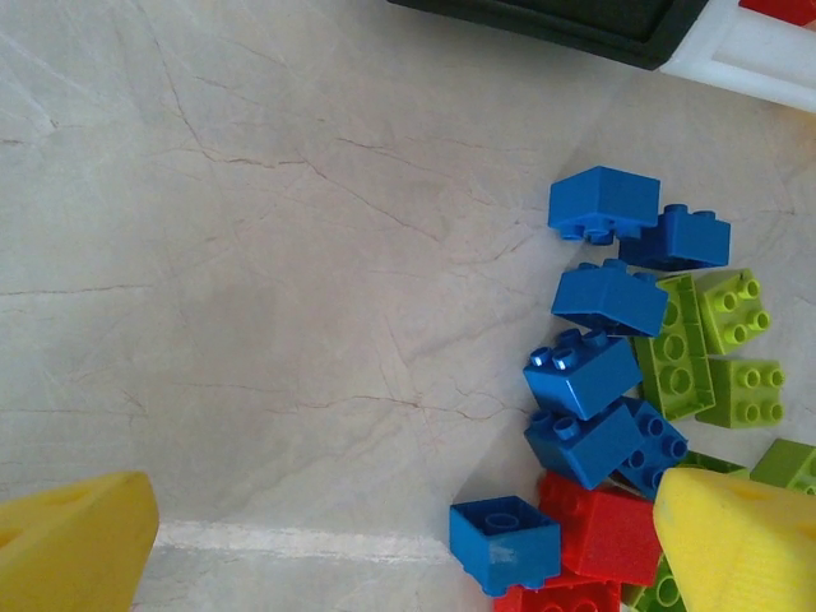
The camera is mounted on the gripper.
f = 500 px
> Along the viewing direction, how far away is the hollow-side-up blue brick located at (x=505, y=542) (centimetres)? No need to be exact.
18 centimetres
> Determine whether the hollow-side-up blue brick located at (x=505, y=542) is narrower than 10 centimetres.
yes
